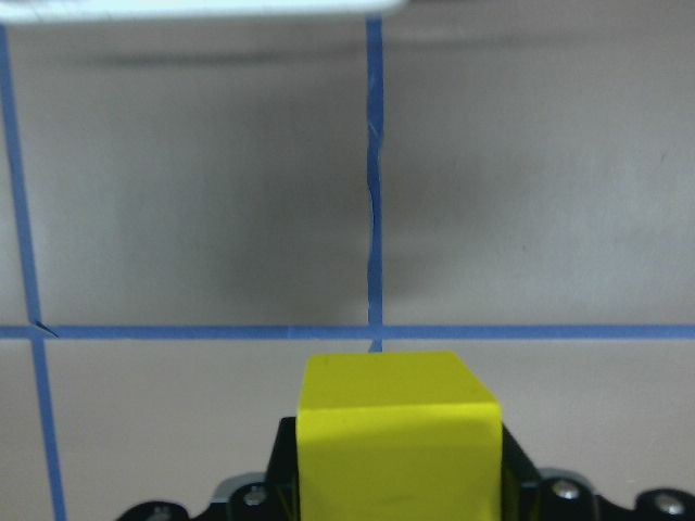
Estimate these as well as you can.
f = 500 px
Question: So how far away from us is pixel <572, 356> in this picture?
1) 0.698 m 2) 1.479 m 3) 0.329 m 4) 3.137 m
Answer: 3

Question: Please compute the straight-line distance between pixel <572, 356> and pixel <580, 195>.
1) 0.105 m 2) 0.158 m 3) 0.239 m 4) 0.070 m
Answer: 1

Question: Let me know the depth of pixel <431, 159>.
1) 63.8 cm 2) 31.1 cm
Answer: 2

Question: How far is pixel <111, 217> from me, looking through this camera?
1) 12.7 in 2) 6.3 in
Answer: 1

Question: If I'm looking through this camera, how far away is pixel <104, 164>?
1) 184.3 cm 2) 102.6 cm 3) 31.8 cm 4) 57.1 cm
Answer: 3

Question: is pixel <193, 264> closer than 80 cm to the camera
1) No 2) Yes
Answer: 2

